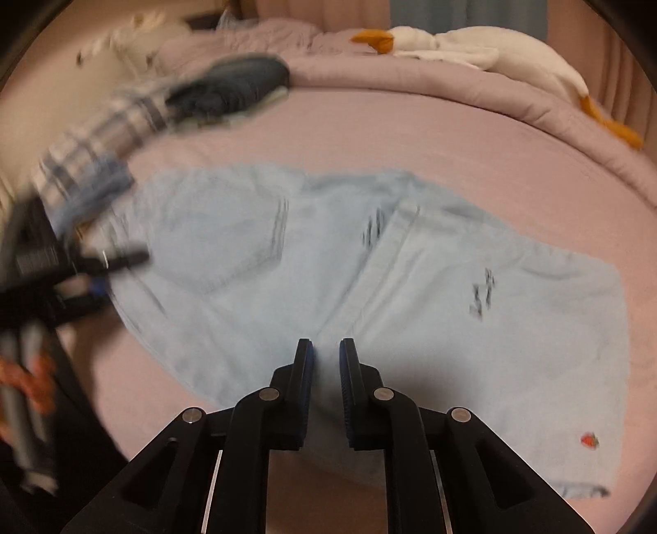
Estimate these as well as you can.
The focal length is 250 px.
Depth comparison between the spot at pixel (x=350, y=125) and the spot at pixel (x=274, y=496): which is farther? the spot at pixel (x=350, y=125)
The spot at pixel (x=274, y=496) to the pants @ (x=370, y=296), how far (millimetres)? about 129 mm
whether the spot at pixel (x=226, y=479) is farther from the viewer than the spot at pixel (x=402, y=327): no
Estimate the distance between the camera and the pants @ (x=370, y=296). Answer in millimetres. about 149 mm
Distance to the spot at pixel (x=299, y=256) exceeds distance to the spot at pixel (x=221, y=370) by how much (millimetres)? about 30 mm
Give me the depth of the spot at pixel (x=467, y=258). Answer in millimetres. about 162 mm
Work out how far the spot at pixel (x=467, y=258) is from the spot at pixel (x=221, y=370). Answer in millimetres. about 185 mm
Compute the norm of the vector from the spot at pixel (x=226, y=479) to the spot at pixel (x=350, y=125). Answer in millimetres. about 393 mm
